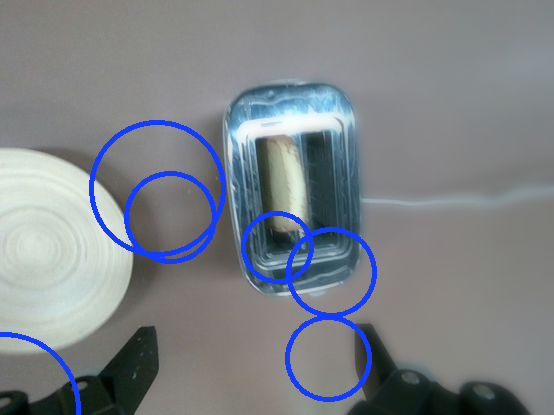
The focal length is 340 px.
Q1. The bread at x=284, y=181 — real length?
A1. about 10.2cm

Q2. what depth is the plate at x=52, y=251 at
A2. about 51.5cm

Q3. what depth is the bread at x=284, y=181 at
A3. about 34.2cm

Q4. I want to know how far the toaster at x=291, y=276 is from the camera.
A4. about 40.2cm

